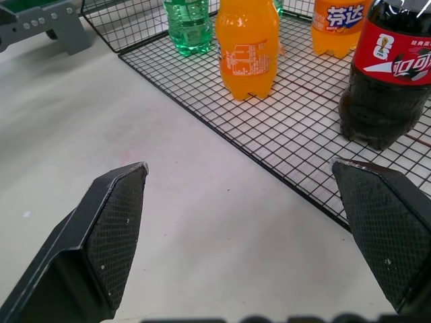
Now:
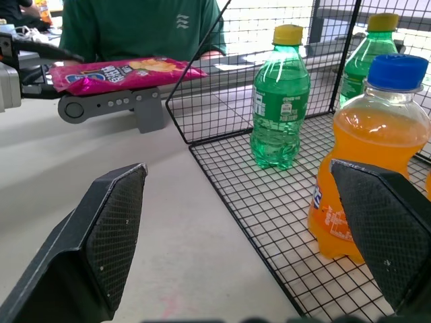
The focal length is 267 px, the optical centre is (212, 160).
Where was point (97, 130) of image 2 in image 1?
[24, 61]
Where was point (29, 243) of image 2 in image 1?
out of view
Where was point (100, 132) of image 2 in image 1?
[27, 63]
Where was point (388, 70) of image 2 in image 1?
out of view
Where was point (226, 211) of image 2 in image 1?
[159, 91]
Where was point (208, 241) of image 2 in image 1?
[148, 113]
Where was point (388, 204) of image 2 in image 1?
on the gripper
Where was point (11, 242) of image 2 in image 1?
out of view
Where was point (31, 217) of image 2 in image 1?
out of view
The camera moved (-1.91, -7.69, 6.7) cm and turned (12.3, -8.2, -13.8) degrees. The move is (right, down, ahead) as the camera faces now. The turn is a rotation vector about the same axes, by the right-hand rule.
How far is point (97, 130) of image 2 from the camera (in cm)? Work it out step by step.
Same point in image 1: (24, 61)
Lens distortion: small
Without the rotation = (24, 61) rotated by (-12.3, 8.2, 13.8) degrees = (104, 95)
Shift in y = 95 - 130 = -35 px
Pixels from centre = 95 - 160 = -65 px
Depth = (focal length * move down - pixels from centre * move ahead) / shift = (267 * (-7.69) - (-65) * 6.7) / (-35) = (-2053.23 - (-435.5)) / (-35) = -1617.73 / (-35) = 46.2 cm
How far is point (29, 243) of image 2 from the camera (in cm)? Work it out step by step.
Same point in image 1: out of view, so can't triangulate
Depth by eye ~ 26.2 cm
